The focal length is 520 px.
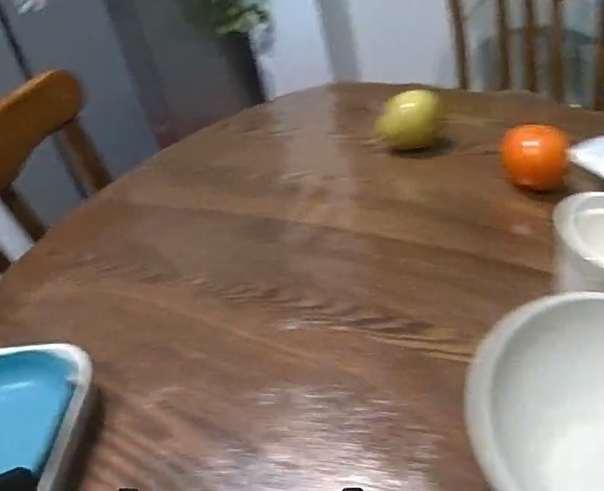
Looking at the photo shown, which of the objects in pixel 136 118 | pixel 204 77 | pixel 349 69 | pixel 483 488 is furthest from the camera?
pixel 349 69

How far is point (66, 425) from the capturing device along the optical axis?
0.853ft

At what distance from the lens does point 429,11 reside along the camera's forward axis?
52.88 inches

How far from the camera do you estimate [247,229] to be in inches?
17.33

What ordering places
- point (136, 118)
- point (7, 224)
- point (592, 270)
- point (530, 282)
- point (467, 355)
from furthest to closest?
point (7, 224) > point (136, 118) > point (530, 282) > point (467, 355) > point (592, 270)

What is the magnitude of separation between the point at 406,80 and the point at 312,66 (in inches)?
11.37

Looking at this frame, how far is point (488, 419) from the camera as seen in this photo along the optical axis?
196mm

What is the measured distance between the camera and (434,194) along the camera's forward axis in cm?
43.6

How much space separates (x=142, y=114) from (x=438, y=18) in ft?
2.76

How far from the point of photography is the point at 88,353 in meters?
0.35

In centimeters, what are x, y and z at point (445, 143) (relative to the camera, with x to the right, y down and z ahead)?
(14.6, -10.8, 51.2)

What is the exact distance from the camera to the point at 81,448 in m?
0.28

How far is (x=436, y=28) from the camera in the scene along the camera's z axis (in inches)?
53.75

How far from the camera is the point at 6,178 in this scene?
57.4 centimetres

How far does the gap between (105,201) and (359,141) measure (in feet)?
0.92

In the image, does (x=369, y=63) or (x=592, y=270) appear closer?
(x=592, y=270)

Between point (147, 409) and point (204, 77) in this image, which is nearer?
point (147, 409)

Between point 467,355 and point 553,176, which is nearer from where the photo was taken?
point 467,355

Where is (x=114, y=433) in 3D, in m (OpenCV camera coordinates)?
(-0.114, 0.112, 0.286)

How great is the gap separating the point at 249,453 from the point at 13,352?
18.5cm

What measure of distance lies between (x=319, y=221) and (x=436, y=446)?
22.5 cm

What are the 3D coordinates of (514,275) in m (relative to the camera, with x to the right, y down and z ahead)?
(0.148, 0.015, 0.342)

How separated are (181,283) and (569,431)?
292 millimetres
